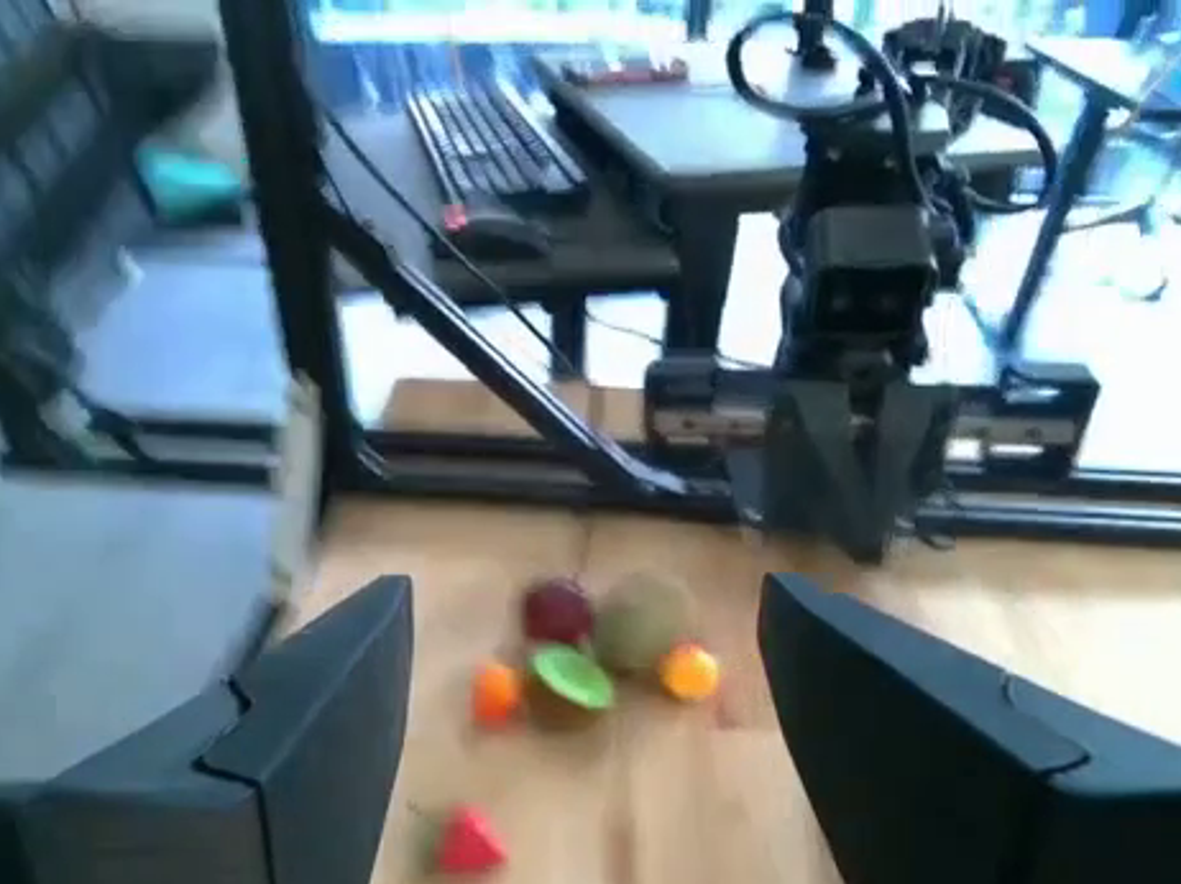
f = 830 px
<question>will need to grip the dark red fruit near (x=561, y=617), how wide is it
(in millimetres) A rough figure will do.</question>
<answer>42 mm</answer>
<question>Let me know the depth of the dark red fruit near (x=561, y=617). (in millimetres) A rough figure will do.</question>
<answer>496 mm</answer>
